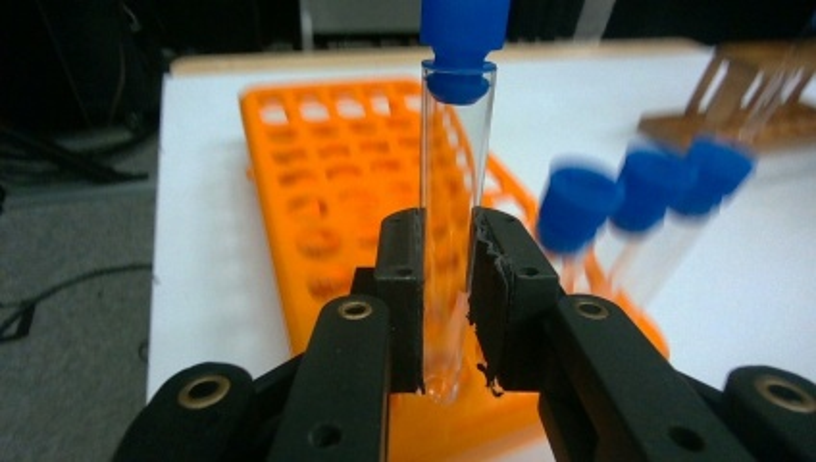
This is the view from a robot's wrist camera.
The distance between the lens and the blue stopper at (720, 162) is 11 cm.
